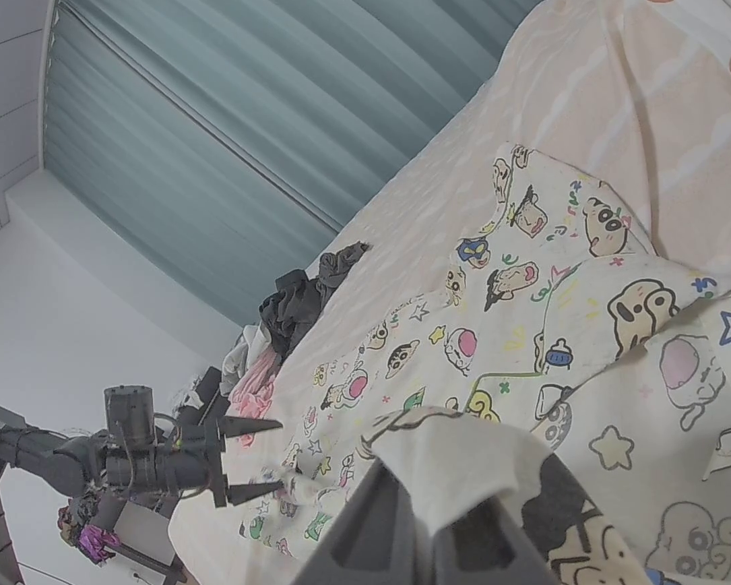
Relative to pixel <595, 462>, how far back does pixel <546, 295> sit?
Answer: about 11 cm
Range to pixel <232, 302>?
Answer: about 279 cm
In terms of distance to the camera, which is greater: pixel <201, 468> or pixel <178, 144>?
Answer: pixel <178, 144>
